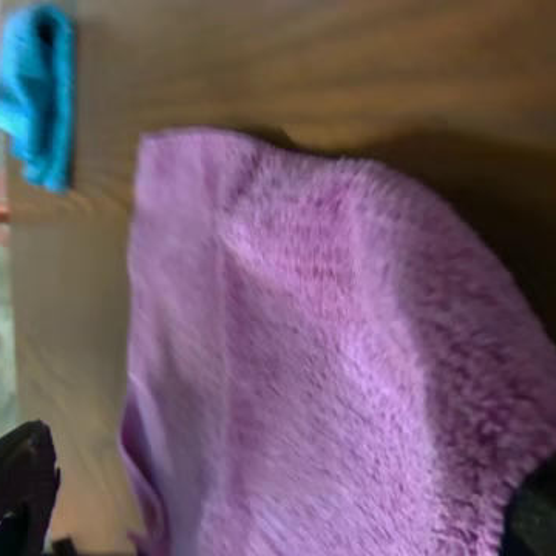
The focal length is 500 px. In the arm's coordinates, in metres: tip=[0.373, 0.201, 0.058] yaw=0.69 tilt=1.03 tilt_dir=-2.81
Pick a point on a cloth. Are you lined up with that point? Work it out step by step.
Cloth: at (28, 101)
Where the gripper would land if lowered straight down: (469, 390)
Offset right in the picture ≈ -0.407 m
Offset up in the picture ≈ 0.141 m
Picture right, in the arm's axes = (cos(yaw), sin(yaw)) = (cos(0.69), sin(0.69)) = (0.771, 0.637)
Picture up, in the arm's axes = (-sin(yaw), cos(yaw)) = (-0.637, 0.771)
Move = offset right × picture right + offset up × picture up = -0.407 × (0.771, 0.637) + 0.141 × (-0.637, 0.771) = (-0.404, -0.151) m
Target = tip + move = (0.373, 0.201) + (-0.404, -0.151) = (-0.031, 0.050) m
Length of the move = √((-0.404)² + (-0.151)²) = 0.431 m
Lined up (within 0.02 m)? 0.431 ≥ 0.02, so no
